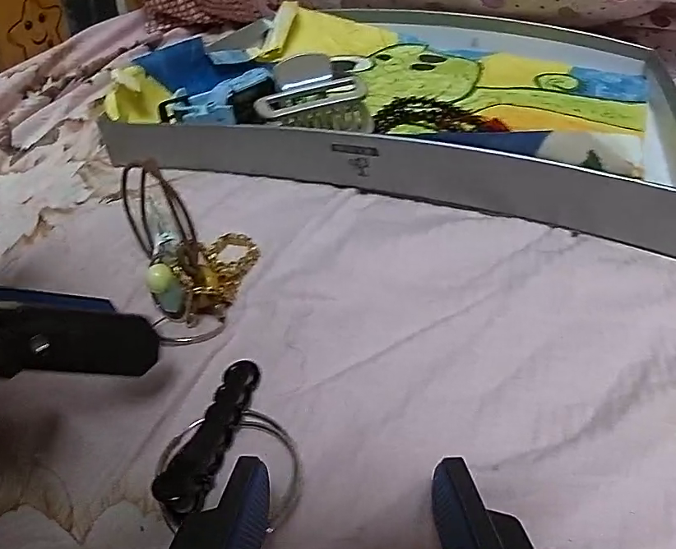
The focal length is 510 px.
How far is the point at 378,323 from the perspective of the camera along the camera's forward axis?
0.175 m

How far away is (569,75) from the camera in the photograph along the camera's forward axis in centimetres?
34.6

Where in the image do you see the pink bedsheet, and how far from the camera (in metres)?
(565,362), 0.152 metres

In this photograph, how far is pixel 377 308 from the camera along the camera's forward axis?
0.180 meters

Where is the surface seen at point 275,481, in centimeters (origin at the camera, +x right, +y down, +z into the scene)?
(-1.8, 5.7, 13.2)

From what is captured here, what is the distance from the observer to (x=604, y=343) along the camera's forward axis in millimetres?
156

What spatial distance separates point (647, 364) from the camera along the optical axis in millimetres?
147

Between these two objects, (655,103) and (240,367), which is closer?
(240,367)

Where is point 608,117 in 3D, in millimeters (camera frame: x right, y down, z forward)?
(180, -111, 296)

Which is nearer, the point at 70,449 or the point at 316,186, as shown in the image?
the point at 70,449

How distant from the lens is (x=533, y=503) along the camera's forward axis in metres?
0.117

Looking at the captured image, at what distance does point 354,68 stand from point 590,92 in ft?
0.606

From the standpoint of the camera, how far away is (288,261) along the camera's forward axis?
20.6cm

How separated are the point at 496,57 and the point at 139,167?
28.7 centimetres

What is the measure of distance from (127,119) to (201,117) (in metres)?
0.081

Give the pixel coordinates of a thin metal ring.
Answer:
(277, 453)

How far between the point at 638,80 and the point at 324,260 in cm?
30.4

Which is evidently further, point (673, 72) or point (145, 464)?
point (673, 72)

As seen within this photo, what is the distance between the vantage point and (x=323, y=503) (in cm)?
12.5
